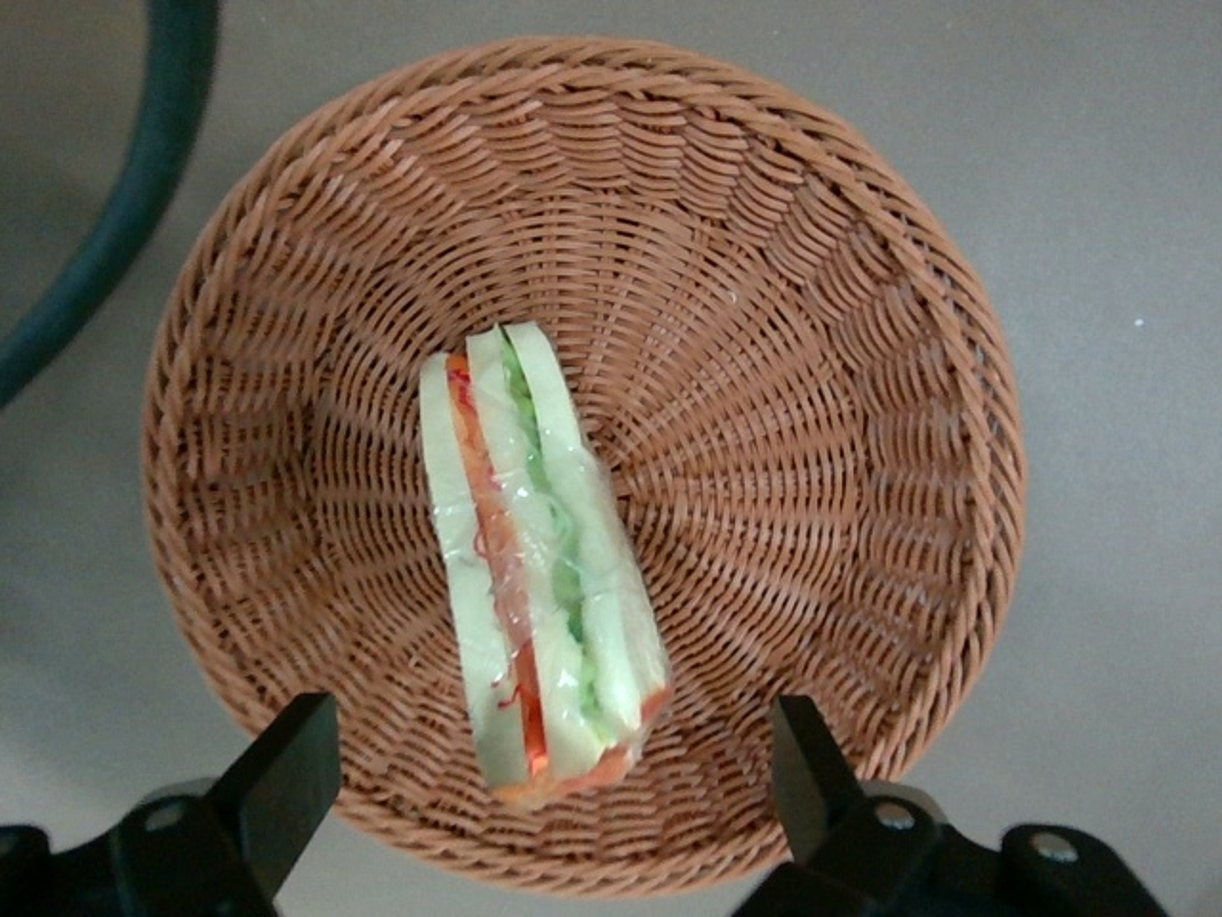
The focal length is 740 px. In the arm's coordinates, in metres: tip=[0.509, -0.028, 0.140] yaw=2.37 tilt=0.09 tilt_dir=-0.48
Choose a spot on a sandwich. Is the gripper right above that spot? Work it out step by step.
Sandwich: at (539, 564)
Where the gripper would land: (580, 644)
Error right in the picture: about -0.013 m
Error up in the picture: about 0.018 m
Picture right, in the arm's axes = (cos(yaw), sin(yaw)) = (cos(2.37), sin(2.37)) = (-0.717, 0.697)
Picture up, in the arm's axes = (-sin(yaw), cos(yaw)) = (-0.697, -0.717)
Move = error right * picture right + error up * picture up = -0.013 * (-0.717, 0.697) + 0.018 * (-0.697, -0.717) = (-0.003, -0.022) m
New position = tip + move = (0.509, -0.028) + (-0.003, -0.022) = (0.506, -0.050) m
Distance to move = sqrt((-0.003)^2 + (-0.022)^2) = 0.022 m
Lined up (within 0.02 m)? 0.022 >= 0.02, so no
